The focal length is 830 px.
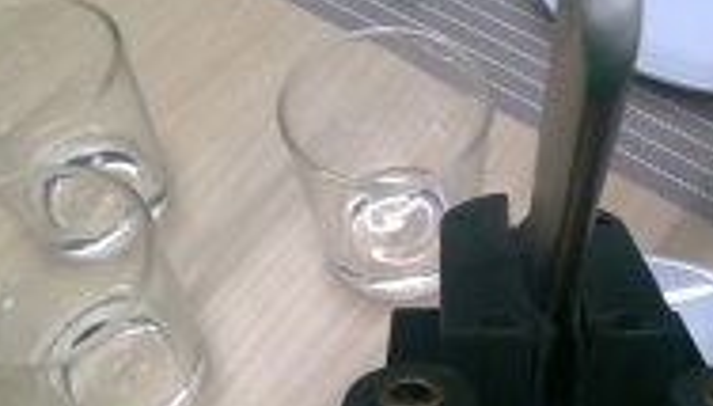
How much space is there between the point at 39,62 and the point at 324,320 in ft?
0.510

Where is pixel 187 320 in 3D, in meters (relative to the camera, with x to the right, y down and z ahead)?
(-0.059, 0.042, 0.301)

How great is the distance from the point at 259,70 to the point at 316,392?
17.5 centimetres

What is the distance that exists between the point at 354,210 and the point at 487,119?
0.054 m

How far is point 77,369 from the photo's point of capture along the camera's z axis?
0.825ft

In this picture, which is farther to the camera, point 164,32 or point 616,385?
point 164,32

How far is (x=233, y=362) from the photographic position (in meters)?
0.329

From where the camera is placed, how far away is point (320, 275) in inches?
13.66

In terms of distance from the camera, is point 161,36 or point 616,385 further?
point 161,36

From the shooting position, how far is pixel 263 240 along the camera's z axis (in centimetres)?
36.0

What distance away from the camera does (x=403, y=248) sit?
30.3 centimetres

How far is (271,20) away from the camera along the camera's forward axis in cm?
43.8

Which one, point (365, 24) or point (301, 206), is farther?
point (365, 24)

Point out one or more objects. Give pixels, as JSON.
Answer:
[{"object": "handle", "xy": [585, 92]}]

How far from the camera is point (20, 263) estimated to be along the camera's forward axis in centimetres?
30.4

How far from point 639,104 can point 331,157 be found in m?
0.152

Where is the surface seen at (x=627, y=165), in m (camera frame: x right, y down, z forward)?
(0.123, -0.017, 0.361)

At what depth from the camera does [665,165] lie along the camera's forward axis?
35.8 cm
